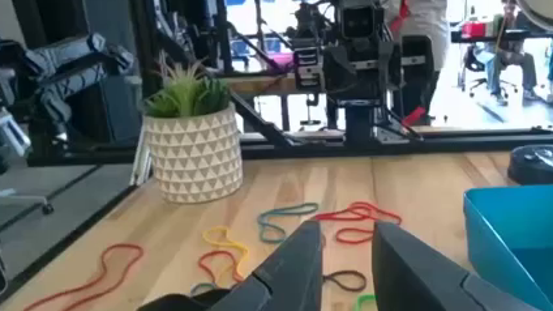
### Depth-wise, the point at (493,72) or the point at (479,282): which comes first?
point at (479,282)

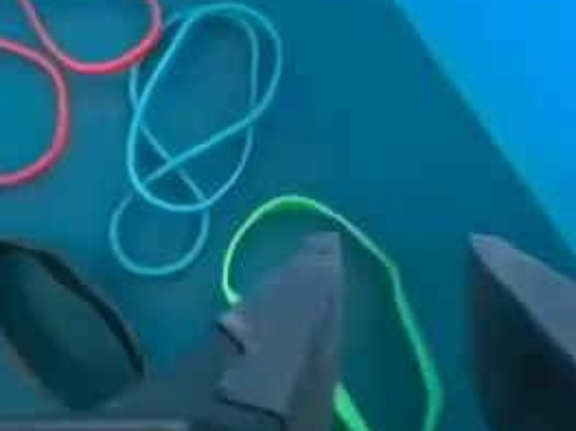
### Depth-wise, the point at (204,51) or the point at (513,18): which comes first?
point at (513,18)

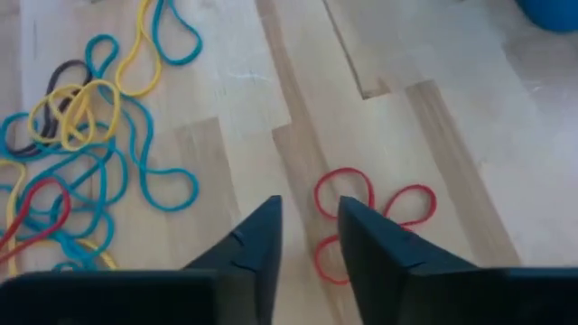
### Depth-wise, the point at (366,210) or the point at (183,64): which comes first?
point at (366,210)

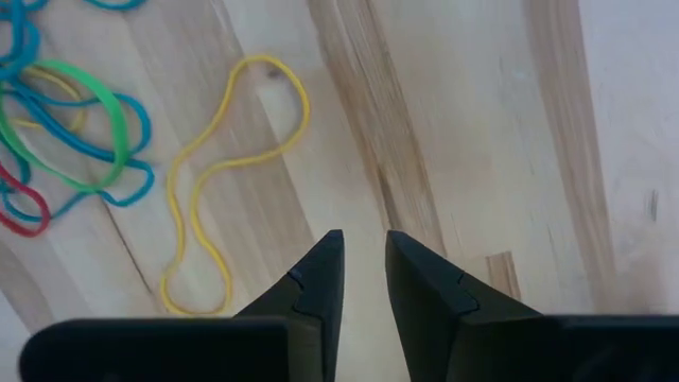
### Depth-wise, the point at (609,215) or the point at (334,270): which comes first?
point at (334,270)

